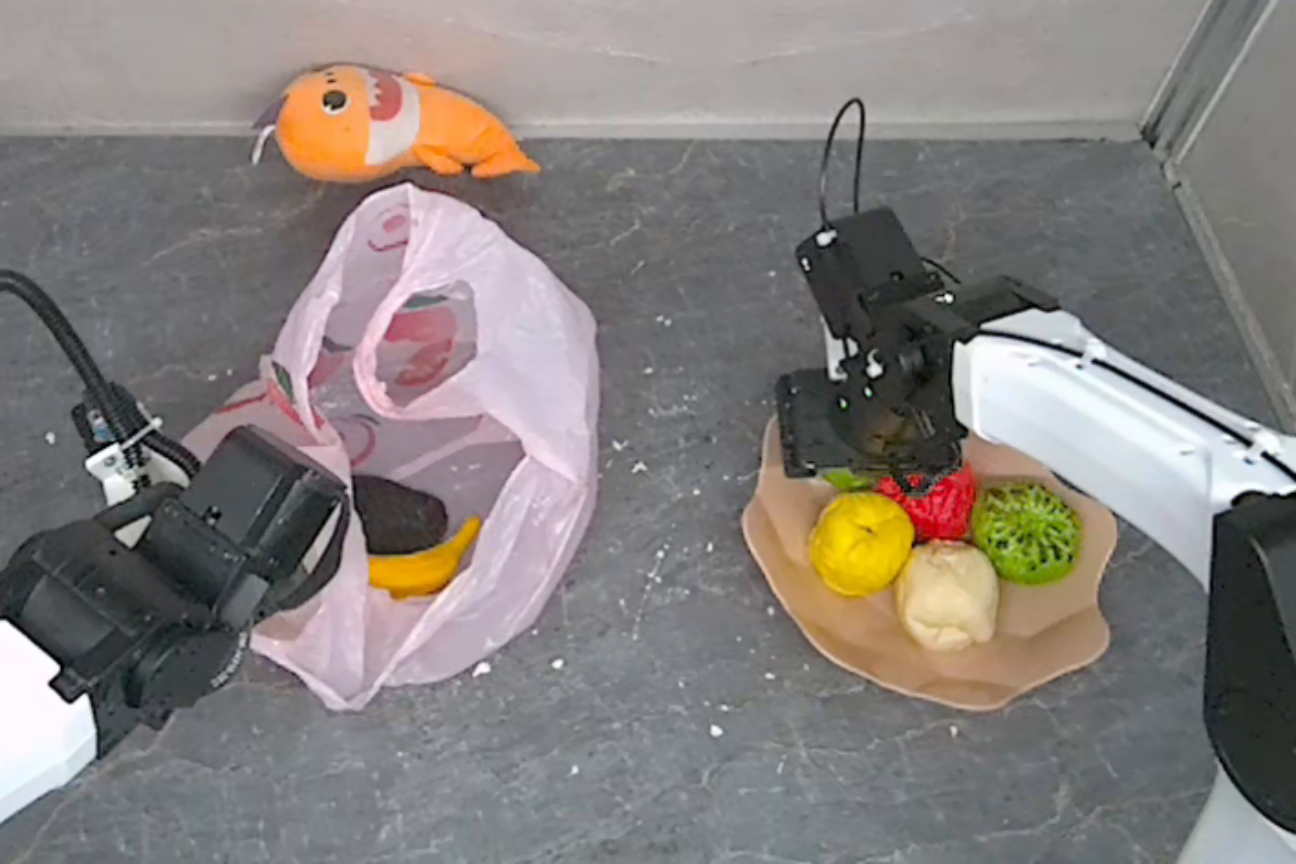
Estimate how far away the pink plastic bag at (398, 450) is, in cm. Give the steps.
Real size ≈ 30.6 cm
Opposite edges: (312, 686), (484, 214)
Size in the image = √((484 − 312)² + (686 − 214)²) = 502 px
Focal length ≈ 1330 px
Distance = focal length × real size ÷ size in the image = 1330 × 30.6 ÷ 502 = 81.1 cm
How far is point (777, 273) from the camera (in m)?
1.14
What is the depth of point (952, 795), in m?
0.86
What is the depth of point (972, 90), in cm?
123.7
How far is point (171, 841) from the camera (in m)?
0.84
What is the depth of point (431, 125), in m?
1.17
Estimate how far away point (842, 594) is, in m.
0.93
